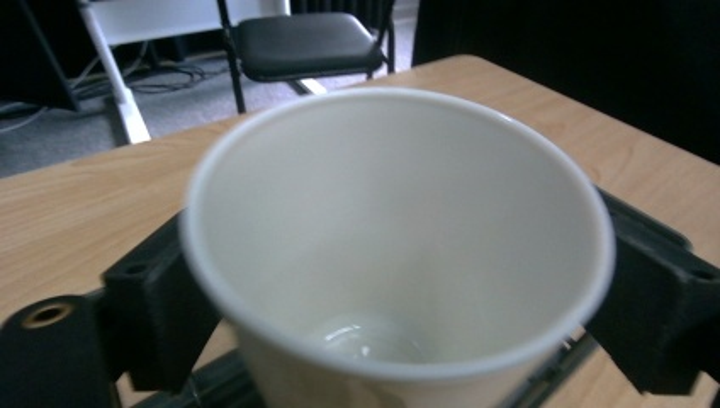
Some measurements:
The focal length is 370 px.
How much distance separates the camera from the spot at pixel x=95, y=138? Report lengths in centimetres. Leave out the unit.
134.6

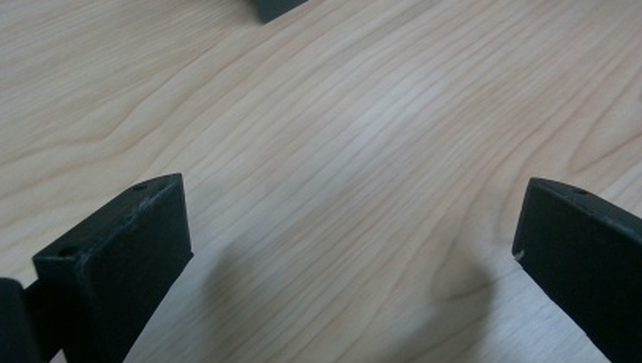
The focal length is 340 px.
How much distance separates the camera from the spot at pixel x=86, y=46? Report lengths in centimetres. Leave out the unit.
14.8

